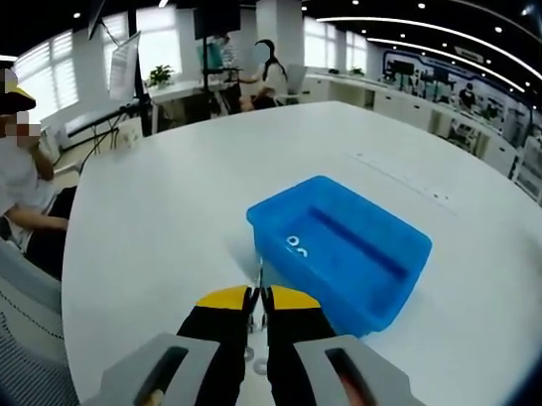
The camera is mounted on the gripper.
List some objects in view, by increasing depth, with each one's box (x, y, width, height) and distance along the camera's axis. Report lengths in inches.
blue plastic bin: [247, 176, 185, 161], 9.3 in
computer monitor: [109, 32, 32, 69], 21.3 in
computer monitor: [198, 43, 25, 26], 58.3 in
white cabinet: [401, 100, 31, 31], 70.2 in
gray mesh chair: [274, 65, 33, 40], 77.5 in
white cabinet: [373, 91, 29, 29], 81.9 in
green potted plant: [148, 66, 26, 21], 94.6 in
white cabinet: [301, 77, 29, 25], 115.4 in
computer monitor: [392, 60, 23, 15], 141.6 in

